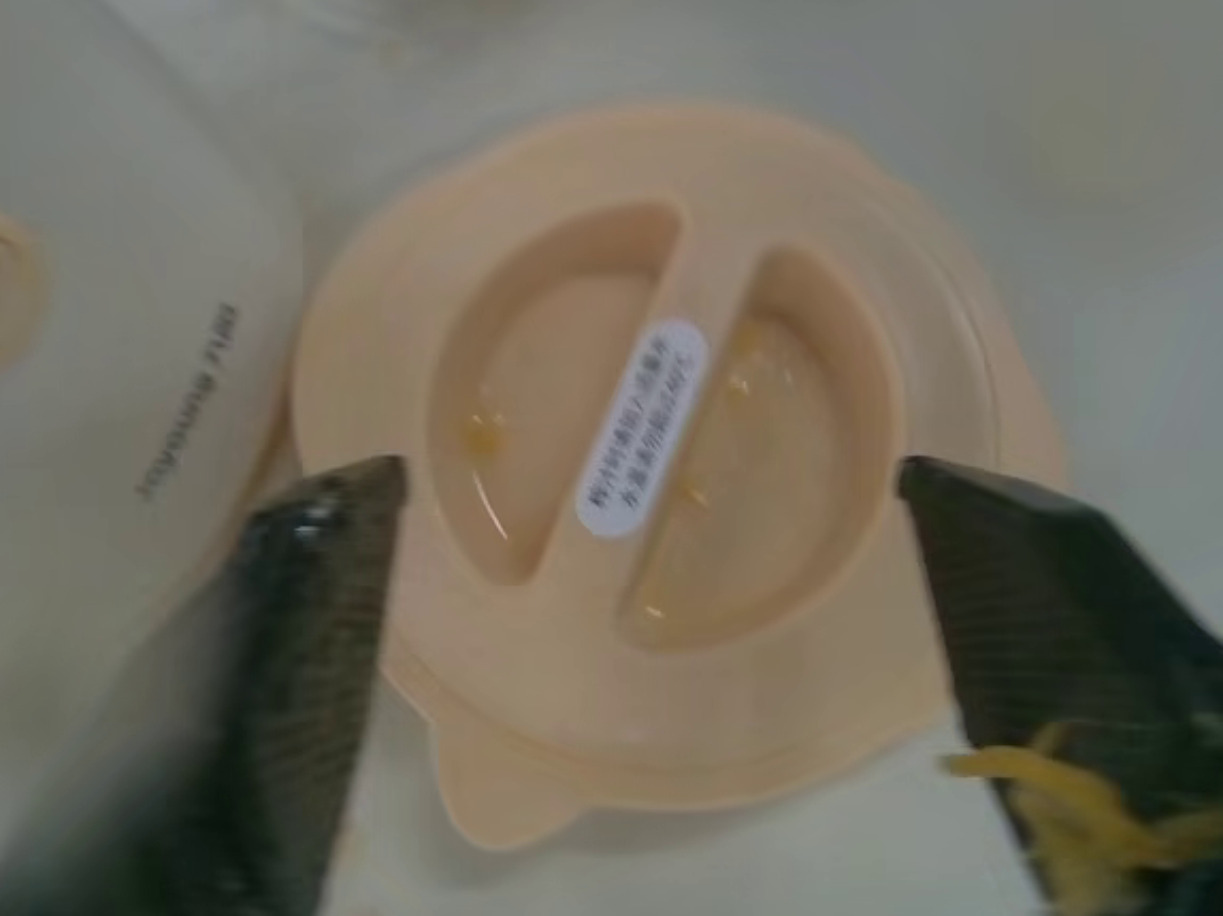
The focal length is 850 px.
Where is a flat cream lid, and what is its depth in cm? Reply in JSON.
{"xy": [661, 456], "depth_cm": 14.2}
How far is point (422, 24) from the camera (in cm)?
20.3
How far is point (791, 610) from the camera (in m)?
0.139
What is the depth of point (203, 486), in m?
0.162
